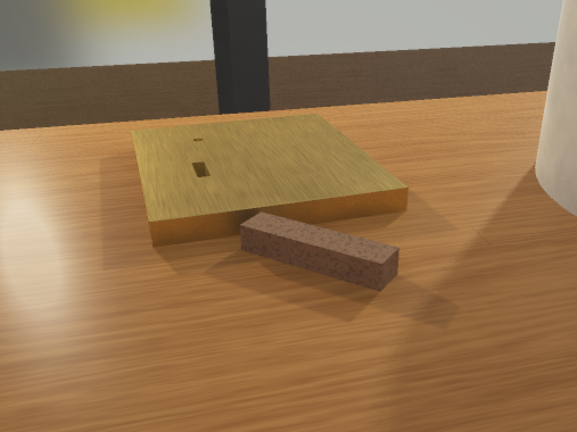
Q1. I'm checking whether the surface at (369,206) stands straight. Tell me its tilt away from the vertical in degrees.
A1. 0

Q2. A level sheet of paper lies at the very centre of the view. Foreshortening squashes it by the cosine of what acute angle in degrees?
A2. 65

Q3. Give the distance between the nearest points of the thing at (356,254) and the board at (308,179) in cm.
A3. 0.5

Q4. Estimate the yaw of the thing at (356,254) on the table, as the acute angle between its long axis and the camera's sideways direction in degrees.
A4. 34

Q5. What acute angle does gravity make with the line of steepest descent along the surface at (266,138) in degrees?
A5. 90

